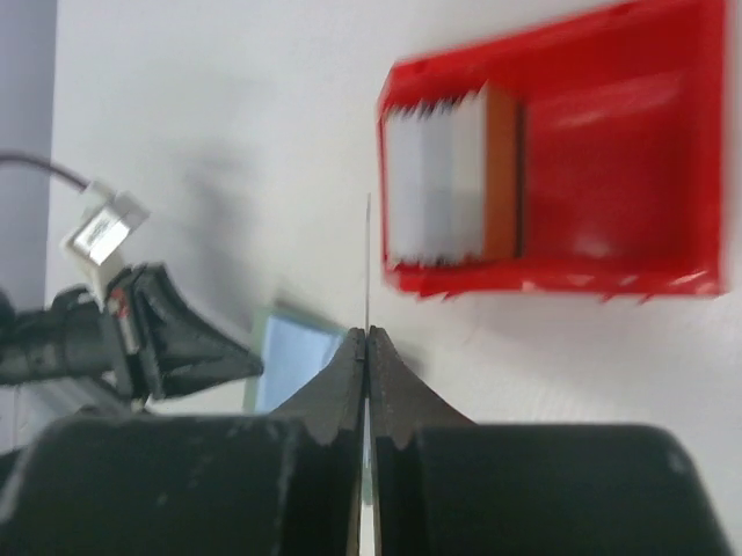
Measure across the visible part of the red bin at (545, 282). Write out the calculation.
Physical span ≈ 11.8 cm
Edge pixels: (553, 22), (553, 292)
Span in the image = 292 − 22 = 270 px
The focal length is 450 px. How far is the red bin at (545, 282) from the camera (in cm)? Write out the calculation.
Distance from the camera = focal length × physical span ÷ span in the image = 450 × 11.8 ÷ 270 = 19.7 cm
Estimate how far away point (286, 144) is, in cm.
38.9
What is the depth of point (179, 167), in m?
0.460
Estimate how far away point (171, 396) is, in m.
0.357
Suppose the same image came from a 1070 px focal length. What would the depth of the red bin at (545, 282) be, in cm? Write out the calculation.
Distance from the camera = focal length × physical span ÷ span in the image = 1070 × 11.8 ÷ 270 = 46.8 cm
